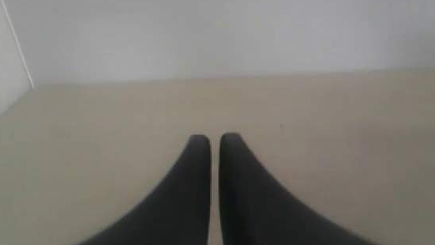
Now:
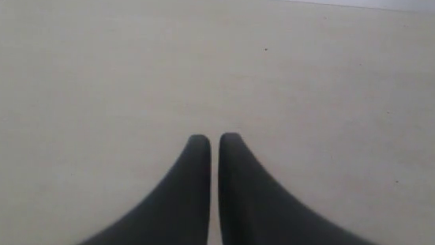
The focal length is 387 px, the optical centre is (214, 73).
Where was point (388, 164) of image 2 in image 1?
[414, 240]
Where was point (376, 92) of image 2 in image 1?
[392, 160]
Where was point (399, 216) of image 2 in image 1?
out of view
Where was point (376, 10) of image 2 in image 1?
[379, 73]
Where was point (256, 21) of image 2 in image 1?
[265, 102]
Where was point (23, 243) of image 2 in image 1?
out of view
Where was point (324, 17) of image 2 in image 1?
[330, 88]
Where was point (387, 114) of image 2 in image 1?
[406, 183]
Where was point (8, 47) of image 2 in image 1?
[38, 164]
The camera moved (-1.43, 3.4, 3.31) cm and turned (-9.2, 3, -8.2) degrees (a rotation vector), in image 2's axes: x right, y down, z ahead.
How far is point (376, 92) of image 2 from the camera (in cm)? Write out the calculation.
Match in image 1: (392, 160)
Lens distortion: small
Corrected for the turn = (392, 160) rotated by (9.2, -3, 8.2) degrees = (355, 117)
Shift in y = 117 - 92 = 25 px
Pixels from centre = 117 - 73 = 44 px
Depth = (focal length * move down - pixels from centre * move ahead) / shift = (387 * 3.4 - 44 * 3.31) / 25 = (1315.8 - 145.64) / 25 = 1170.16 / 25 = 46.8 cm
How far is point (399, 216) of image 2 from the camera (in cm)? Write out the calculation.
Match in image 1: out of view, so can't triangulate
Depth ≈ 32.3 cm
